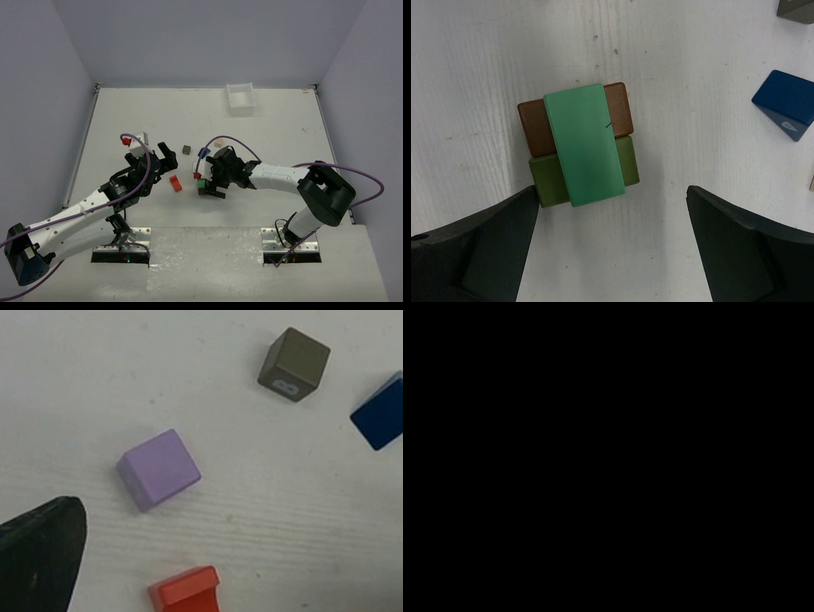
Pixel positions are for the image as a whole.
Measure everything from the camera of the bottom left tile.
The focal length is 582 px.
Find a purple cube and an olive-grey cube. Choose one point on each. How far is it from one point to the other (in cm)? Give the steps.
Purple cube: at (161, 468), depth ≈ 28.6 cm
Olive-grey cube: at (293, 361), depth ≈ 33.3 cm
Offset in the image plane ≈ 8.9 cm
Depth offset = 33.3 - 28.6 = 4.7 cm
Total distance = √(offset in the image plane² + depth offset²) = √(8.9² + 4.7²) = 10.1 cm
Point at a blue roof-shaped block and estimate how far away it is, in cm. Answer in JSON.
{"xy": [388, 410], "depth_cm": 36.5}
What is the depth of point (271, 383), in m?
0.346
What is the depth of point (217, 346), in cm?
34.7
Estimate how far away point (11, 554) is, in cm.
12.2
